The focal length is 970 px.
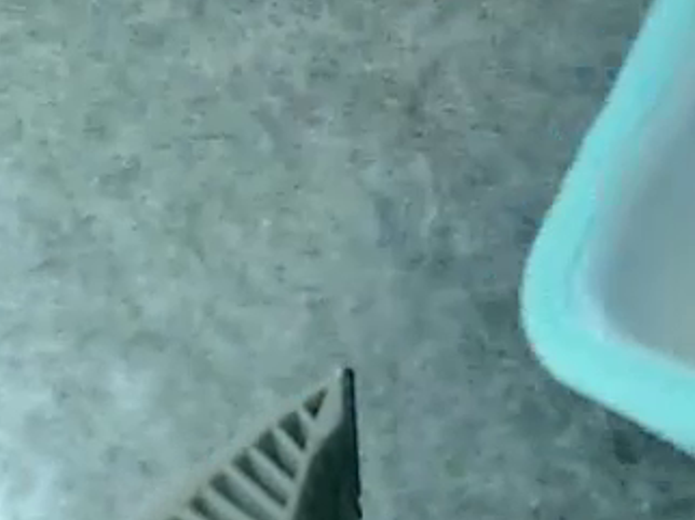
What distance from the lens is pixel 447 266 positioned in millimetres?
177

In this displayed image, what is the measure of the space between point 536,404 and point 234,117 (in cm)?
7.8

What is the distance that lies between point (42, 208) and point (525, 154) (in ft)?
0.296

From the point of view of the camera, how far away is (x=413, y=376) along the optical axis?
0.175 meters

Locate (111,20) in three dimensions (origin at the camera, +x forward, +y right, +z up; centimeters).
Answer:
(19.4, -4.5, 4.6)

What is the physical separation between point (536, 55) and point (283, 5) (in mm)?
49

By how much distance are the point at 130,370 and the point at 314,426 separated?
0.250 ft

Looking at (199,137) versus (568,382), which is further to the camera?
(199,137)

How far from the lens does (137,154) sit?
0.620 feet

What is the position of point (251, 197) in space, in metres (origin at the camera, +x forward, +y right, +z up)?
(0.184, -0.018, 0.012)

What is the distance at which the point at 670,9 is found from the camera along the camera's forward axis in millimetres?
173

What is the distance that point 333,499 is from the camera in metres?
0.113

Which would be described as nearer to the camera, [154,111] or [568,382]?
[568,382]

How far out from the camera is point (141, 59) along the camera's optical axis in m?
0.192

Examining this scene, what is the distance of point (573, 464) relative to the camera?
6.64 inches

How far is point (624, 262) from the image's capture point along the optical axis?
0.169m

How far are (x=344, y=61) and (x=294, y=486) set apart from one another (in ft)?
0.335

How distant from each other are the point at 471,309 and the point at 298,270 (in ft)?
0.107

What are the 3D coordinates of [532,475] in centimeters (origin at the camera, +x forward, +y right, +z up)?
(17.0, 3.3, -3.8)

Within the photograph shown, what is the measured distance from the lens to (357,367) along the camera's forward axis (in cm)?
17.7
